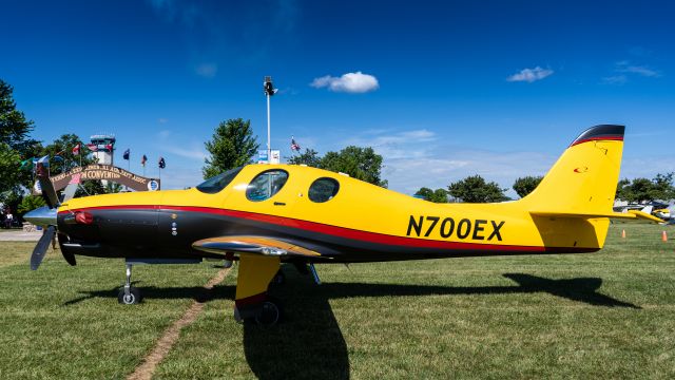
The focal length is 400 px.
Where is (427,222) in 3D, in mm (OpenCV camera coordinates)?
(1785, 637, 8008)

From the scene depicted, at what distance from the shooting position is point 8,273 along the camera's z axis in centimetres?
1156

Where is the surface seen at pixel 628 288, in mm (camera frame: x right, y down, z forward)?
(6756, 2293, 9406)

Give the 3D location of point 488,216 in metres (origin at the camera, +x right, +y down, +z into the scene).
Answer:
(3.12, 0.55, 8.33)

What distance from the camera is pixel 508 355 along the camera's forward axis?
5453 millimetres

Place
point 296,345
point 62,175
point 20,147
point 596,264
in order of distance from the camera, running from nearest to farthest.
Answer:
point 296,345 → point 596,264 → point 62,175 → point 20,147

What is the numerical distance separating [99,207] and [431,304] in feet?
21.5

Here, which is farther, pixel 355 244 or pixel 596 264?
pixel 596 264

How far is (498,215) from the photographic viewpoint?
8.41 m

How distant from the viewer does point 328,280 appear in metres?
10.8

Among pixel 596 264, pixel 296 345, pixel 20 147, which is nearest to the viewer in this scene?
pixel 296 345

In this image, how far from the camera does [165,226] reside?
23.9 ft

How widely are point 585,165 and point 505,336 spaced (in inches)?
181

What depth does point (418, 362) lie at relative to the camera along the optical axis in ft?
17.0

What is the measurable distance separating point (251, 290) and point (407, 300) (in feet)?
11.2

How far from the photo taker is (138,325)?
21.6 feet

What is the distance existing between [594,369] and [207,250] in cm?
526

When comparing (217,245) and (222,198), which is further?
(222,198)

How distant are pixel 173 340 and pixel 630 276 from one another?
1151 cm

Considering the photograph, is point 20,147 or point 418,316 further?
point 20,147

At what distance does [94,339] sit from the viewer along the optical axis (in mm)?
6000

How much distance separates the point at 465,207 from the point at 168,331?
20.0 ft

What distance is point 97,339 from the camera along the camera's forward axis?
6.00m
